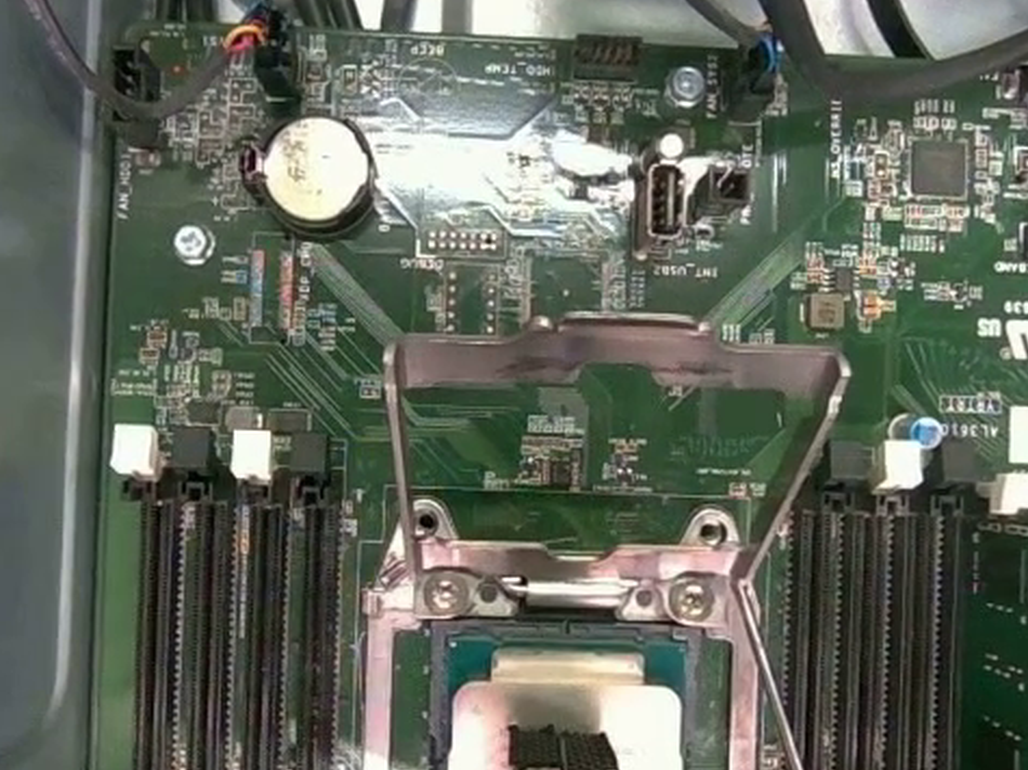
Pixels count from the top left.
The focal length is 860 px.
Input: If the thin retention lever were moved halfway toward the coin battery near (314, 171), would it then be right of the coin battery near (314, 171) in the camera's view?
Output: Yes
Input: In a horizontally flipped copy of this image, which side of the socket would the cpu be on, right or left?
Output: Left
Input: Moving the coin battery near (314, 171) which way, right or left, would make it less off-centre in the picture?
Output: Right
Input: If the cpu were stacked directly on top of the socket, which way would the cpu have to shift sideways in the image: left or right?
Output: Left
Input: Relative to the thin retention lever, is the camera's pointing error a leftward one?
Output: Yes
